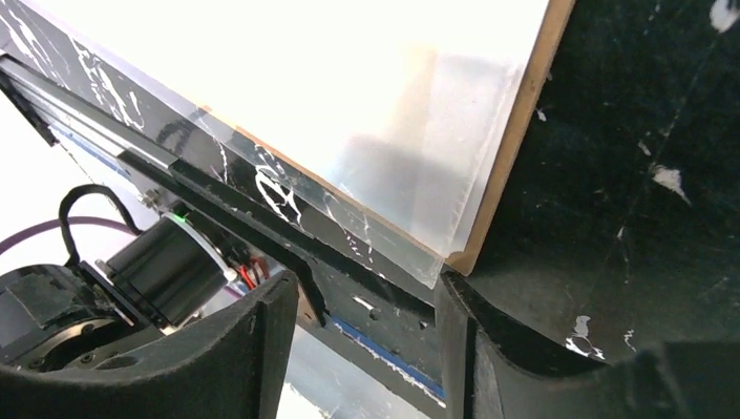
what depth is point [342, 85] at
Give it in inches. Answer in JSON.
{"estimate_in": 4.6}

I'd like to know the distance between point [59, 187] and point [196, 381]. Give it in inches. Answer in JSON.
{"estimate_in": 22.9}

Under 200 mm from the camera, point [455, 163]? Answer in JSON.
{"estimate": true}

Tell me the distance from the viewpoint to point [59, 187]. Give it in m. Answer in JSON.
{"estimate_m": 0.541}

